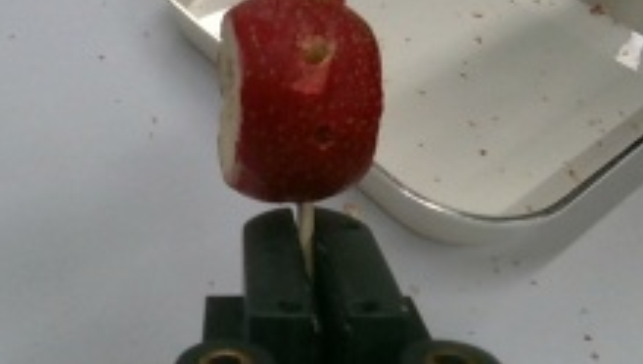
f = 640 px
(1) What's the camera's distance to the spot at (620, 309)? No need to be exact. Tell me briefly.
Solution: Somewhere near 7 inches.
(2) Work out how far the spot at (512, 157) is from the spot at (344, 262). No need to be exact. Answer in a sentence.
Solution: It's about 5 inches.
(3) Less than 1 inch between the lens and the spot at (280, 30)? True or false?
Solution: False
(4) Out of the spot at (512, 157) and the spot at (289, 245), which is closer in? Tell me briefly.
Solution: The spot at (289, 245).
(5) What depth would a depth sensor at the camera report for the spot at (344, 262)? No need to be exact. Tell me briefly.
Solution: 3 inches, roughly.
